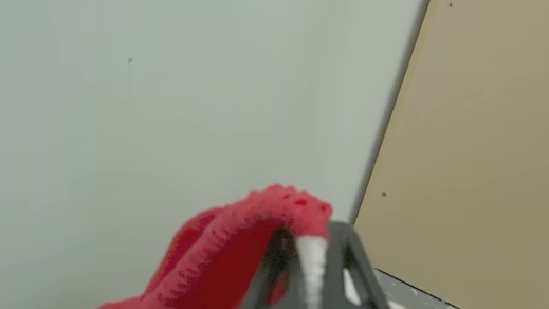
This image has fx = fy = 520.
### For this image, is the surface at (50, 178) less than 760 millimetres away from the camera? (Y/N)
Y

### When you look at this photo, can you tell me which of the two, the surface at (534, 126) or the surface at (91, 180), is positioned farther away from the camera that took it?
the surface at (534, 126)

### Taking 610 millimetres as the threshold, is the surface at (426, 223) beyond it from the camera? (Y/N)
Y

### the camera and the surface at (215, 84) less than 900 millimetres apart? (Y/N)
Y

### For the surface at (158, 58) and the surface at (243, 119), whose distance to the camera is larger?
the surface at (243, 119)

### How far apart are the surface at (243, 119) and the surface at (158, 58) in real space, point to point?
214 millimetres

